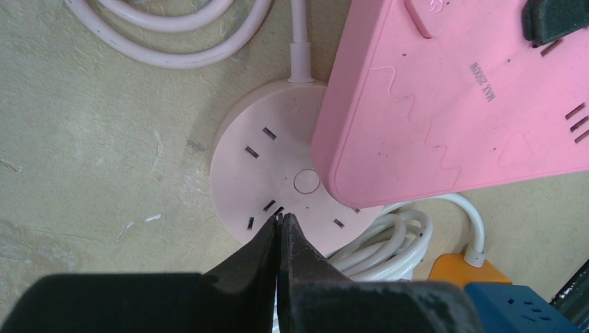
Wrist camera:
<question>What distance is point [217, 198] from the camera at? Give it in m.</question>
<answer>~0.150 m</answer>
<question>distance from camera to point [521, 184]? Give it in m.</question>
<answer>~0.229 m</answer>
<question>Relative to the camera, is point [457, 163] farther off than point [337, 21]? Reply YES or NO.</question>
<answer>NO</answer>
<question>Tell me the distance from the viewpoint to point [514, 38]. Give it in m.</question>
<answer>~0.094 m</answer>
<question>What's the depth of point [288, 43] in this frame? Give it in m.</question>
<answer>~0.157 m</answer>
